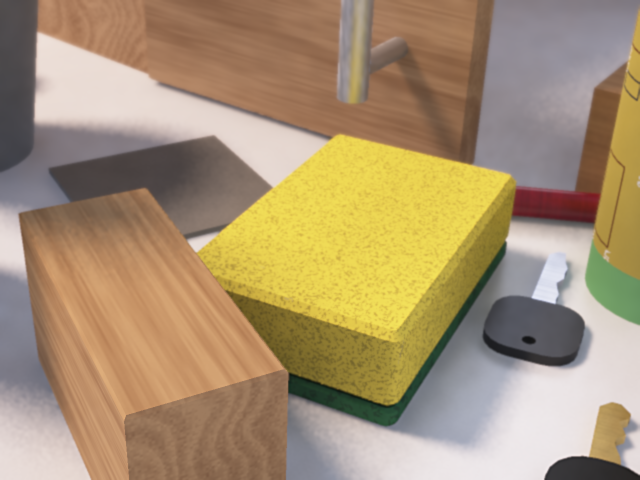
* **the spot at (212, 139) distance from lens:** 387 millimetres
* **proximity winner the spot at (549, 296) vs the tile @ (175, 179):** The spot at (549, 296)
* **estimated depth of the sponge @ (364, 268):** 257 millimetres
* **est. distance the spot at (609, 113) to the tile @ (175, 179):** 156 millimetres
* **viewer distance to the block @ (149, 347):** 196 millimetres
